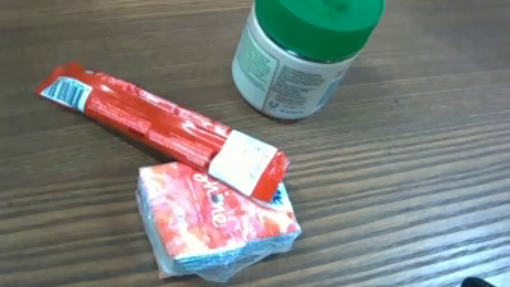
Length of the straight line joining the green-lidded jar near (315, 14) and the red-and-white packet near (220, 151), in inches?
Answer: 3.3 in
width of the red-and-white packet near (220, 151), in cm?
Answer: 2.5 cm
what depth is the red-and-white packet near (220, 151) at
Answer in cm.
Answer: 25.2 cm
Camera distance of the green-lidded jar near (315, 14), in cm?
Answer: 25.1 cm
